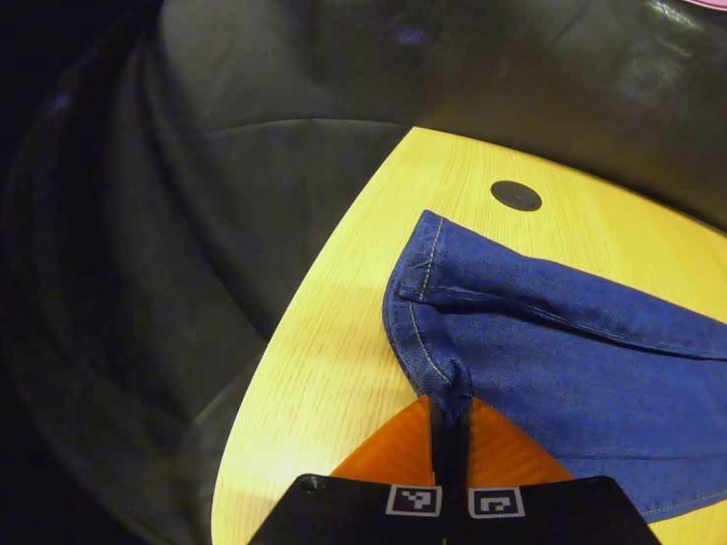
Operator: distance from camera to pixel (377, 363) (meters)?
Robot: About 0.165 meters.
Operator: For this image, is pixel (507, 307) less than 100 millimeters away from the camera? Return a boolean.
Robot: False
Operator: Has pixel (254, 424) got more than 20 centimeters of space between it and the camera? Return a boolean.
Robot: False
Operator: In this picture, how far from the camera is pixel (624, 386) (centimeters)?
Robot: Depth: 13.1 centimeters.
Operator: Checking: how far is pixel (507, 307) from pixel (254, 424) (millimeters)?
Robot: Somewhere around 165 millimeters.
